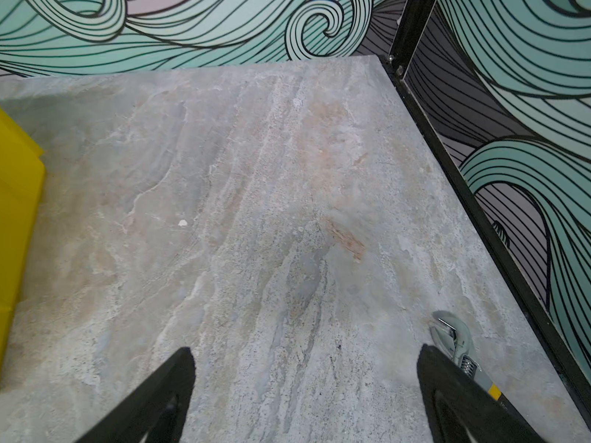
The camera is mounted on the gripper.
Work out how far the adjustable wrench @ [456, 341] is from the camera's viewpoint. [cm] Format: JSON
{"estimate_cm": 21.2}
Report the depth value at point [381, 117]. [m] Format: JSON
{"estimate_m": 0.350}
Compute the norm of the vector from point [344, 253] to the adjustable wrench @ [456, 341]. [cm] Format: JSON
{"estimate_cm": 11.9}
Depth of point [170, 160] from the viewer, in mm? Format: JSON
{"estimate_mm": 300}
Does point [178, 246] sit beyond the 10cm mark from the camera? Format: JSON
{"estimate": true}
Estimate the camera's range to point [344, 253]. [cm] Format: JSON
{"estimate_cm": 25.5}
